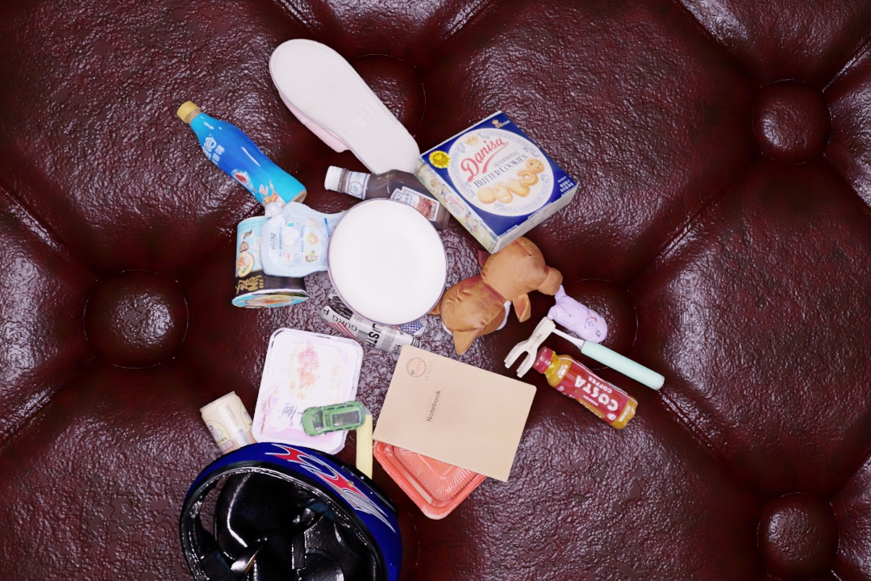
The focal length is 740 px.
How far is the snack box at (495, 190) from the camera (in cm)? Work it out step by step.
Opposite edges: (452, 136), (539, 223)
Real size ≈ 18.8 cm
Size in pixels = √((539 - 452)² + (223 - 136)²) = 123 px
Depth = focal length · real size / size in pixels = 740 · 18.8 / 123 = 113.1 cm
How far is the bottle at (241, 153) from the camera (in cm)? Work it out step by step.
Opposite edges: (182, 104), (301, 202)
Real size ≈ 23.3 cm
Size in pixels = √((301 - 182)² + (202 - 104)²) = 154 px
Depth = focal length · real size / size in pixels = 740 · 23.3 / 154 = 112.0 cm
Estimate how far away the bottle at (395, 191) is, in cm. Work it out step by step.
Opposite edges: (327, 171), (449, 215)
Real size ≈ 20.1 cm
Size in pixels = √((449 - 327)² + (215 - 171)²) = 130 px
Depth = focal length · real size / size in pixels = 740 · 20.1 / 130 = 114.4 cm
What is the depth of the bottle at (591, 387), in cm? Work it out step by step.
Opposite edges: (537, 354), (633, 417)
Real size ≈ 18.1 cm
Size in pixels = √((633 - 537)² + (417 - 354)²) = 115 px
Depth = focal length · real size / size in pixels = 740 · 18.1 / 115 = 116.5 cm
